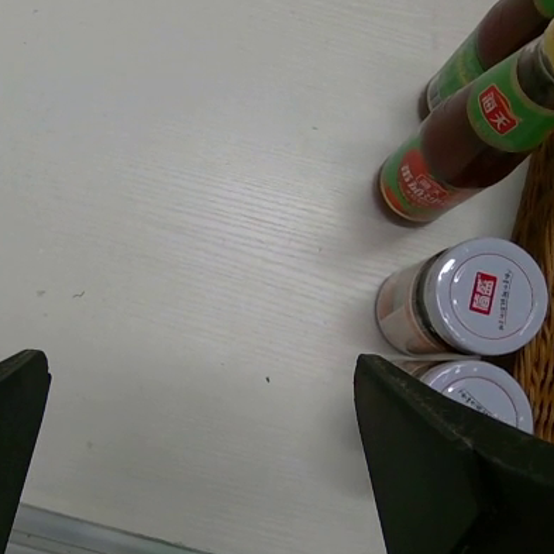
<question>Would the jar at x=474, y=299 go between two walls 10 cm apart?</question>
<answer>yes</answer>
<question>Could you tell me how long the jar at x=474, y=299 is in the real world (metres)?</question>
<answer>about 0.100 m</answer>
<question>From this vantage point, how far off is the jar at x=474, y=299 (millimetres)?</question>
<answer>about 279 mm</answer>
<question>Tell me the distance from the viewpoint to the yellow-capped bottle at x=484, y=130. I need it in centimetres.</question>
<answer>about 24.9 cm</answer>
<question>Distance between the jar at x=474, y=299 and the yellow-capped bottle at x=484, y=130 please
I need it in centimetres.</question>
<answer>about 8.2 cm</answer>
